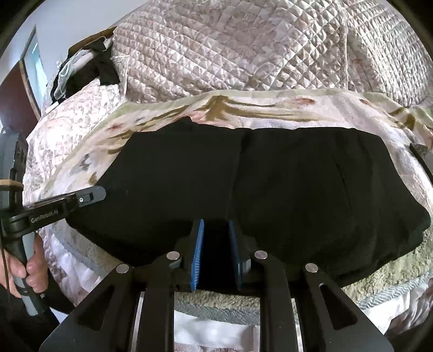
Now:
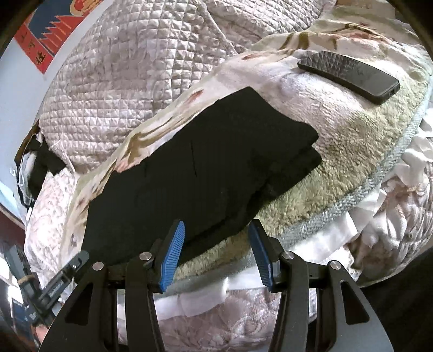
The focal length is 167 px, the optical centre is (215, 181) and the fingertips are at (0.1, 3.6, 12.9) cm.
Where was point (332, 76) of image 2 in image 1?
[431, 176]
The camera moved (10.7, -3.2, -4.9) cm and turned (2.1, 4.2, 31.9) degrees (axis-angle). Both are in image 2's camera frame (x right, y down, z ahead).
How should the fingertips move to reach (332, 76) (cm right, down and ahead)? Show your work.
Same point in image 1: (431, 176)
Lens distortion: too large to triangulate
Depth by eye ~ 13.9 cm
Right of the camera ~ 14.7 cm
Down from the camera ~ -13.2 cm
Offset = (right, down, depth) - fingertips = (14.7, -13.2, 13.9) - (0.1, 3.6, 12.9) = (14.6, -16.8, 1.0) cm
Between the fingers? no
